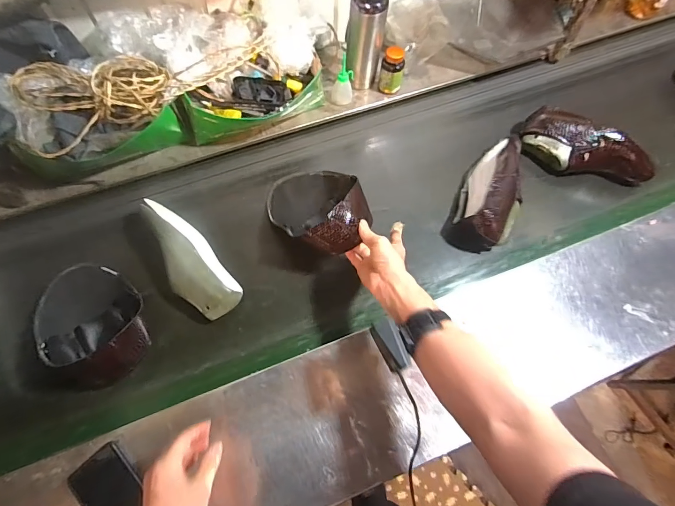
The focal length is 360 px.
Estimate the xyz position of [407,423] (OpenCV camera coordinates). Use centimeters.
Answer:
(11.2, 27.8, 58.9)

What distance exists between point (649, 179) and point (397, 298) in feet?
2.184

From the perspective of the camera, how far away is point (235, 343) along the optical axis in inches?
25.27

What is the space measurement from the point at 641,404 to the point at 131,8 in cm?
180.2

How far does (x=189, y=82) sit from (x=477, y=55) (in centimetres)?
69.8

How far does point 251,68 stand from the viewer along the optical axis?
2.489 feet

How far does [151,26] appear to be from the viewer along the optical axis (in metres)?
0.683

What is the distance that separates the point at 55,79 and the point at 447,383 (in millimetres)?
820

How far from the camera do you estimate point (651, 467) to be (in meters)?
1.187

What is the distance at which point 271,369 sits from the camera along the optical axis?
58.6cm

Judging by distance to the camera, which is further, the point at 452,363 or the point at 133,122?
the point at 133,122

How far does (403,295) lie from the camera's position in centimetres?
53.0

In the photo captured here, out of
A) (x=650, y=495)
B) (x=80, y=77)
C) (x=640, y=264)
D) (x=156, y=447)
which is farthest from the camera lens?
(x=650, y=495)

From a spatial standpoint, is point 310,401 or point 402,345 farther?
point 310,401

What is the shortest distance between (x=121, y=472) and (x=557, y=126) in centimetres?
105.1

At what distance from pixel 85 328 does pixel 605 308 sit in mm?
961

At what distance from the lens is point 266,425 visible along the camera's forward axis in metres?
0.565

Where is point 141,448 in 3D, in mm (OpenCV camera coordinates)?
(-299, 298, 533)

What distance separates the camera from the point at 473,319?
0.817 meters

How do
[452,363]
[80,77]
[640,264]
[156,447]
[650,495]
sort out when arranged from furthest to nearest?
[650,495] → [640,264] → [80,77] → [156,447] → [452,363]

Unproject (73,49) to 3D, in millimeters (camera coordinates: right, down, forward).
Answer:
(-514, -396, 677)

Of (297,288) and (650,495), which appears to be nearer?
(297,288)

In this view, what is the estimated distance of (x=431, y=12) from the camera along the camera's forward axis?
33.66 inches
